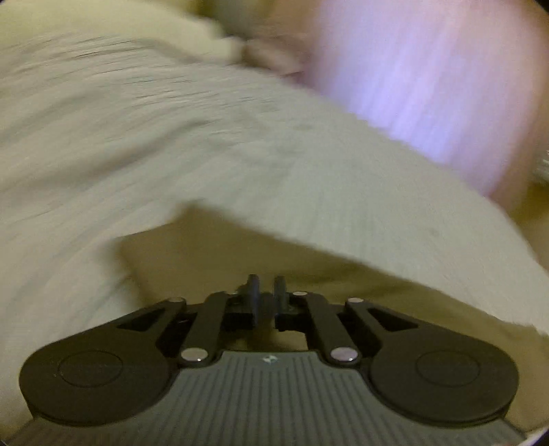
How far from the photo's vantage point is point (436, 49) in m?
1.166

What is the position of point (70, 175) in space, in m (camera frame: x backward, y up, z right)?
(-0.133, 0.033, -0.130)

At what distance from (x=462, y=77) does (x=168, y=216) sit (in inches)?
77.89

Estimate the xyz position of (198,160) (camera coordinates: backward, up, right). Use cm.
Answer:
(-23.1, 6.0, -6.6)

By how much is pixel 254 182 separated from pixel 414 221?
29.8 cm

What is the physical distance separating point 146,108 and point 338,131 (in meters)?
0.586

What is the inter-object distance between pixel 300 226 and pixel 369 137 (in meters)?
0.796

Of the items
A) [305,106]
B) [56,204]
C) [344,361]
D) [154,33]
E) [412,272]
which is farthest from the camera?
[305,106]

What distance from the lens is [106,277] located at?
0.111 meters

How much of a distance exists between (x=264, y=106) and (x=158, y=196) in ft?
1.469

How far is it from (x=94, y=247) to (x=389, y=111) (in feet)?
5.790

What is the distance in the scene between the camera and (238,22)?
97.8cm

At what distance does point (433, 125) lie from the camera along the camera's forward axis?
1420 mm

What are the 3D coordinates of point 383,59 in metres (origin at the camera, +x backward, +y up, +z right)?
(-1.305, 1.047, 0.716)

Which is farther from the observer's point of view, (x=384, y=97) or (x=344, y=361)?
(x=384, y=97)

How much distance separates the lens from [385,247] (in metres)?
0.275

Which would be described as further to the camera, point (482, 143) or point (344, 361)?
point (482, 143)

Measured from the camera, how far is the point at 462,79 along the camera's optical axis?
1202 millimetres

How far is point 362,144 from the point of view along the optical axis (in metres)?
0.702

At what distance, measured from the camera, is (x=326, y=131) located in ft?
2.006

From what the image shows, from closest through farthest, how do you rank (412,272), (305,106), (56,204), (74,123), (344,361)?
1. (344,361)
2. (56,204)
3. (74,123)
4. (412,272)
5. (305,106)

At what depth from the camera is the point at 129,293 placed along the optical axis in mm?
117

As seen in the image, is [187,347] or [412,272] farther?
[412,272]
